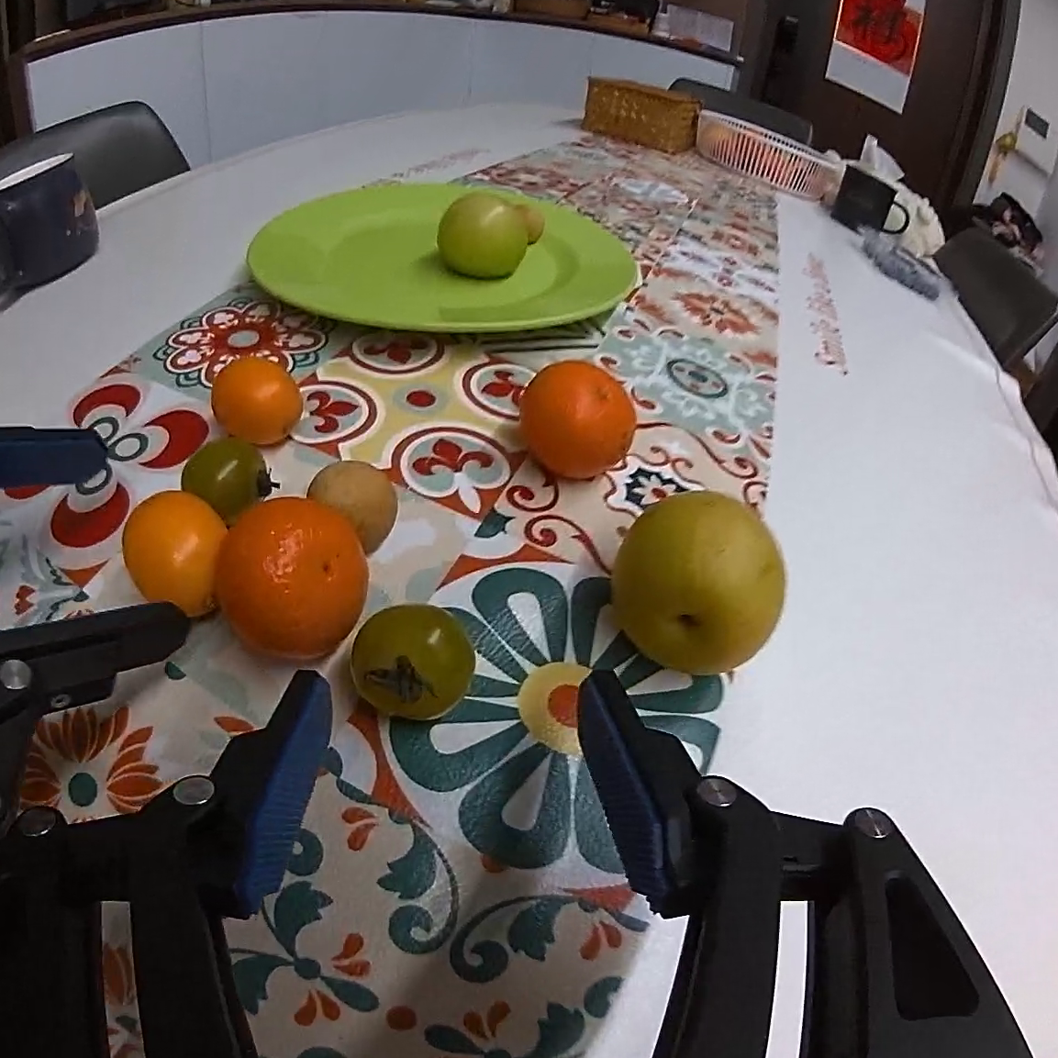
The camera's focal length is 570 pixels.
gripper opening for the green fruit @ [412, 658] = 2.9 centimeters
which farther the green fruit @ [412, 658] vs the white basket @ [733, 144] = The white basket
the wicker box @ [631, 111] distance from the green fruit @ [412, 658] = 88.2 centimeters
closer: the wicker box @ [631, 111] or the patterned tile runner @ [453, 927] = The patterned tile runner
